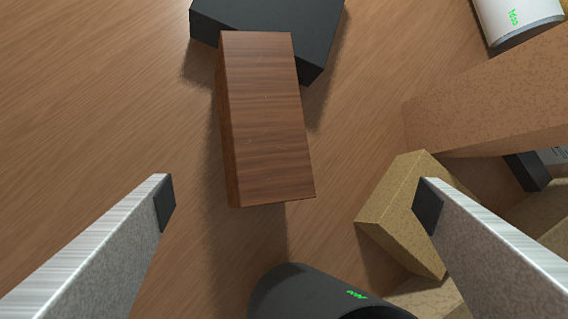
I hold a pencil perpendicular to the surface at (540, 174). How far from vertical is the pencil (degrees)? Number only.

0

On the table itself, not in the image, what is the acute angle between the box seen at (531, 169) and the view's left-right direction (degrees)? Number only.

57

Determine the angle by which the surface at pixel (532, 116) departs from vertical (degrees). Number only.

0

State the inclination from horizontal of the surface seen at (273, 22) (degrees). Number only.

0

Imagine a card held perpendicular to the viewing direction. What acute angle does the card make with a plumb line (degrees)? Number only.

71

